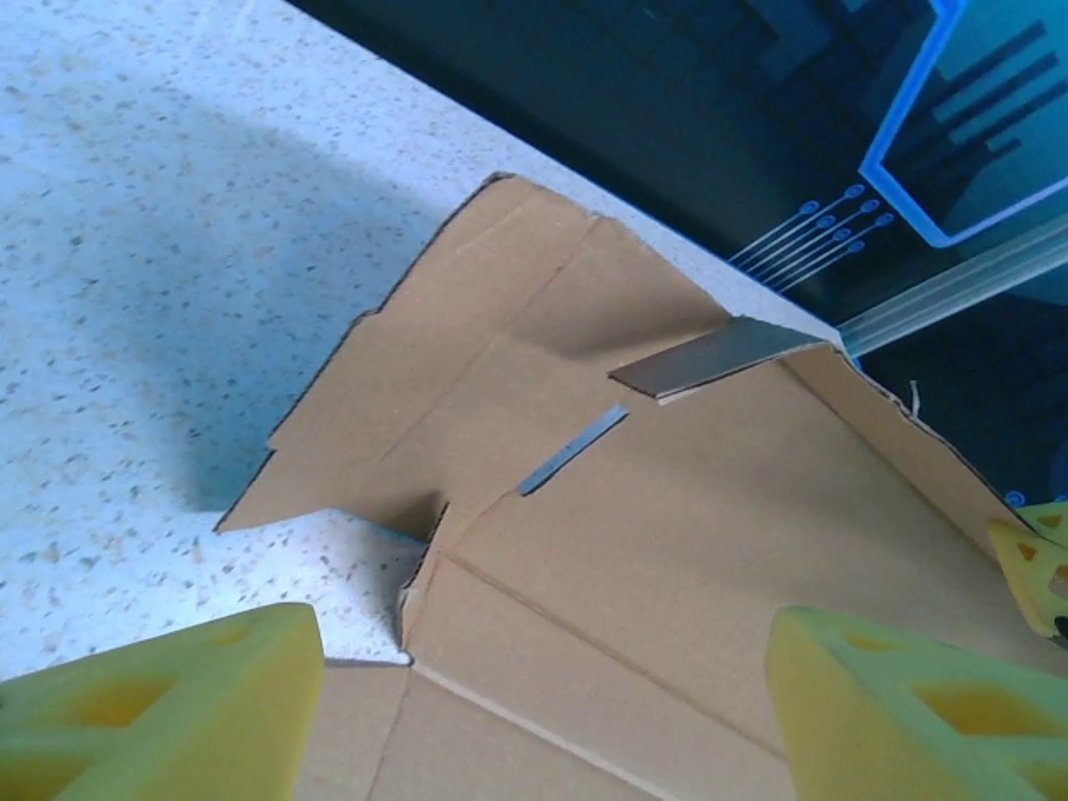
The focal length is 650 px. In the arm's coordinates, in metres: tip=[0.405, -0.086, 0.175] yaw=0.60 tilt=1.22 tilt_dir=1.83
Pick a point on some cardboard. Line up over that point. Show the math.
Cardboard: pixel (584, 613)
Where the gripper would land: (177, 744)
Error right in the picture ≈ 0.149 m
Error up in the picture ≈ 0.066 m
Picture right, in the arm's axes = (cos(yaw), sin(yaw)) = (cos(0.60), sin(0.60)) = (0.825, 0.565)
Picture up, in the arm's axes = (-sin(yaw), cos(yaw)) = (-0.565, 0.825)
Move = error right × picture right + error up × picture up = 0.149 × (0.825, 0.565) + 0.066 × (-0.565, 0.825) = (0.086, 0.139) m
Target = tip + move = (0.405, -0.086) + (0.086, 0.139) = (0.491, 0.053) m
Distance to move = √(0.086² + 0.139²) = 0.163 m
Lined up before moving (within 0.02 m)? 0.163 ≥ 0.02, so no
